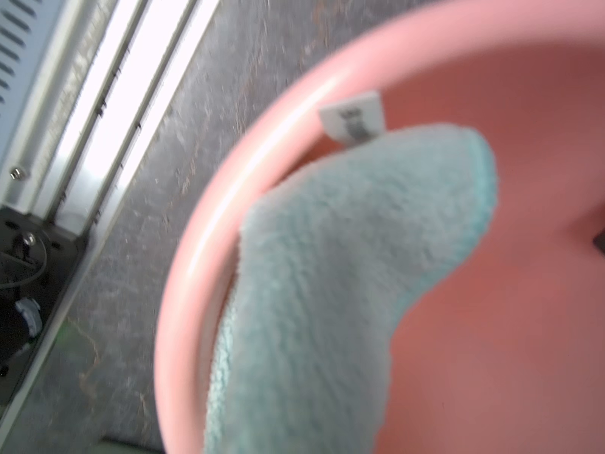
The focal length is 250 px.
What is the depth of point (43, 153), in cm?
21.6
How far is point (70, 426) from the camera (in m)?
0.29
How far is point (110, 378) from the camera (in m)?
0.28
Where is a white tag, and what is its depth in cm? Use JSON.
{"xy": [351, 118], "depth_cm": 5.9}
